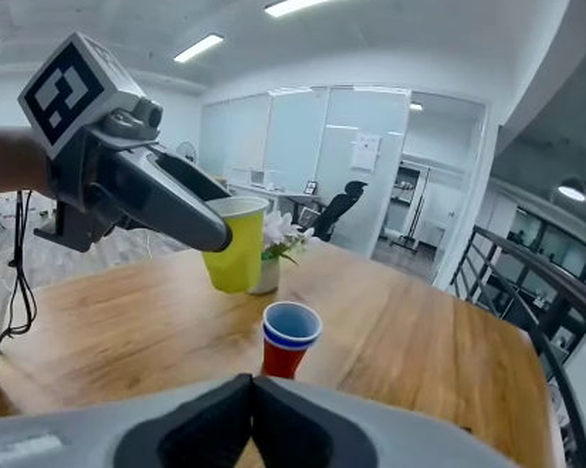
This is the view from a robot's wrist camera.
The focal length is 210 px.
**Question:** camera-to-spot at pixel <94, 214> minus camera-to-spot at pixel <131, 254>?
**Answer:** -1.822 meters

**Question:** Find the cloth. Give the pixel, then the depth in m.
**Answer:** not in this picture

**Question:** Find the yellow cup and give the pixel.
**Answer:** <239, 246>

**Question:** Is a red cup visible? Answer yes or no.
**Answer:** yes

